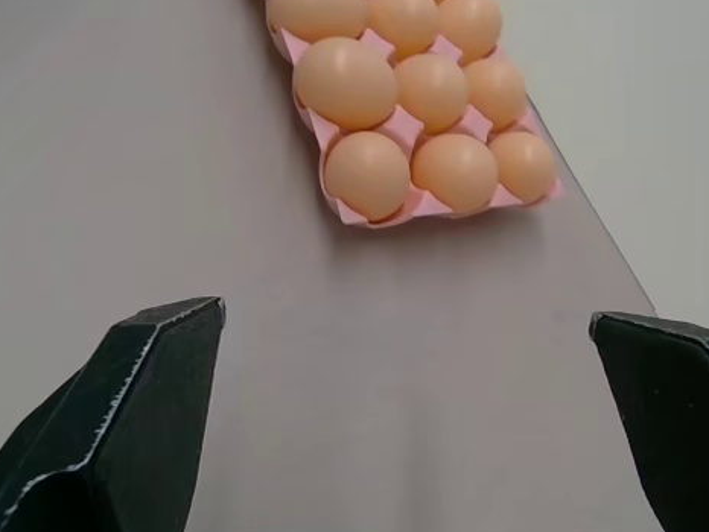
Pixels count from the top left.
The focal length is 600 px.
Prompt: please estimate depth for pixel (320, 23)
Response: 288 millimeters or so.

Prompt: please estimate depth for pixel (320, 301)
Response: 256 millimeters or so.

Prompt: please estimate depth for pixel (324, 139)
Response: 270 millimeters or so.

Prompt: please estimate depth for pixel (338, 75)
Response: 270 millimeters or so.

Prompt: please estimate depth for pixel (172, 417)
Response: 76 millimeters or so.

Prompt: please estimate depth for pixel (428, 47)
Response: 321 millimeters or so.

